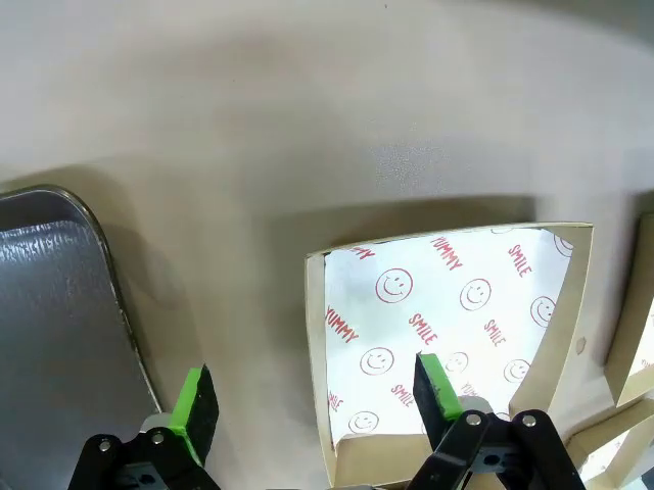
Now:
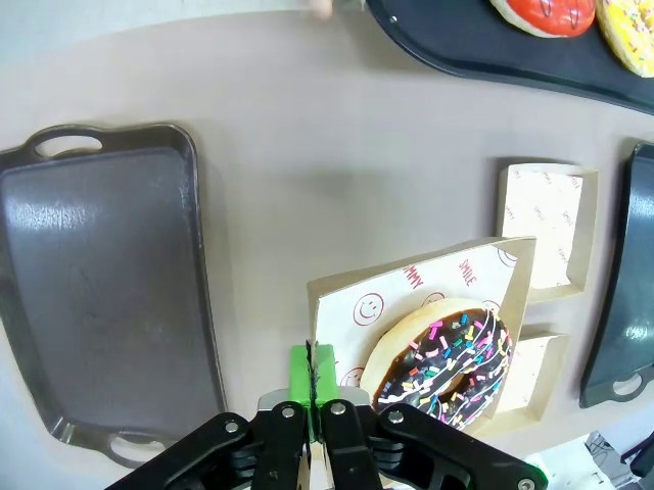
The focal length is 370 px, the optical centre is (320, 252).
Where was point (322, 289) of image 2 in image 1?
moved
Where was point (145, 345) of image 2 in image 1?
out of view
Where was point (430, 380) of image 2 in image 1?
out of view
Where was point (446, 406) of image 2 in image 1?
out of view
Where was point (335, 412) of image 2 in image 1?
on the gripper
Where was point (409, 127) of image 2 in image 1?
[538, 149]
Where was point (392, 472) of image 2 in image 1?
on the gripper
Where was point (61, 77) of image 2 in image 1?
out of view
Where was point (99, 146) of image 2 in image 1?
out of view
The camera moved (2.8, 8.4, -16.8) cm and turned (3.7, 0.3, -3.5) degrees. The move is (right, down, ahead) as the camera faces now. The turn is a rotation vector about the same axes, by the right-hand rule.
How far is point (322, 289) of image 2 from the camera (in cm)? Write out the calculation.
In image 1: it moved, so can't triangulate
Estimated depth ≈ 15.3 cm
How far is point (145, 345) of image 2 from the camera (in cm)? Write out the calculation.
In image 1: out of view, so can't triangulate
Estimated depth ≈ 36.5 cm
